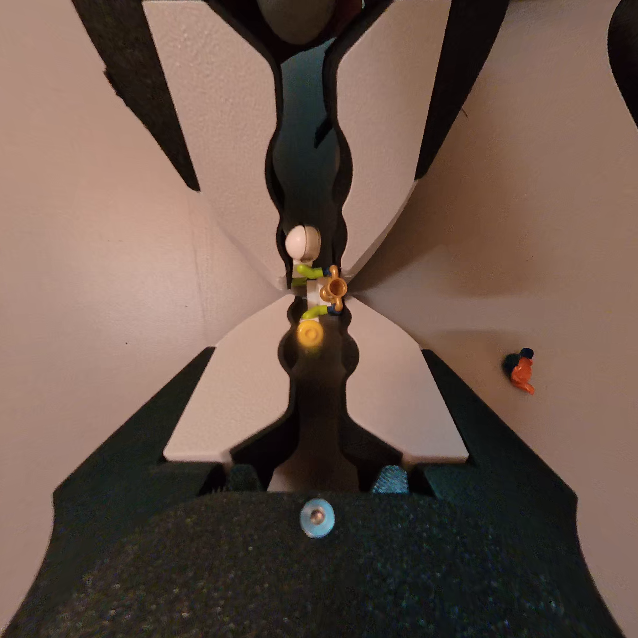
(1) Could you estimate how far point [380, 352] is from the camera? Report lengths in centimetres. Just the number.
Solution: 9.3
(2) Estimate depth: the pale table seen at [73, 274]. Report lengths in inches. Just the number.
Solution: 5.7
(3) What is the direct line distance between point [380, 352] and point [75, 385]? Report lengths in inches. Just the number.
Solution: 5.9
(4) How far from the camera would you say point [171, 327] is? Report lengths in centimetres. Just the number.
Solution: 14.5
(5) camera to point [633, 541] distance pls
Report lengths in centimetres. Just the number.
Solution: 14.7
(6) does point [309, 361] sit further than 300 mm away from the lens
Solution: nope
